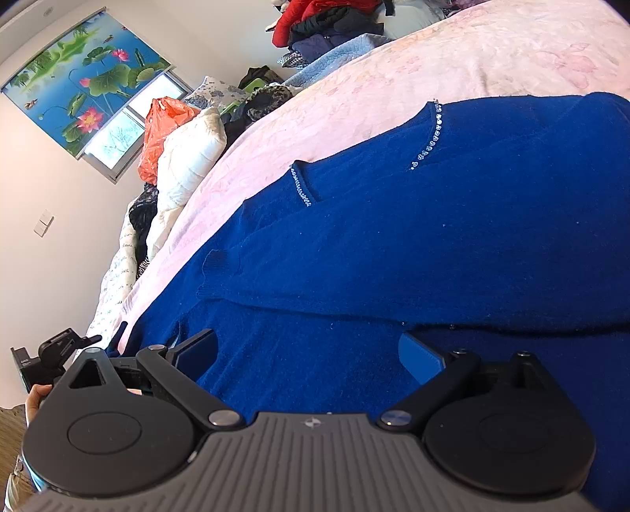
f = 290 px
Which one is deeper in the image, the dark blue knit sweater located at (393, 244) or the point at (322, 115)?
the point at (322, 115)
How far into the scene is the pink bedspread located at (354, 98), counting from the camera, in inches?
about 15.6 in
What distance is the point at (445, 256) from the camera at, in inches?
about 5.9 in
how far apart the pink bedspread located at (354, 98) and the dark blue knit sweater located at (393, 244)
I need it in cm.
about 32.0 cm
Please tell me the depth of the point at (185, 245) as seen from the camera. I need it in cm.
about 52.1 cm
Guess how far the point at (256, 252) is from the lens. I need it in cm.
about 29.7 cm
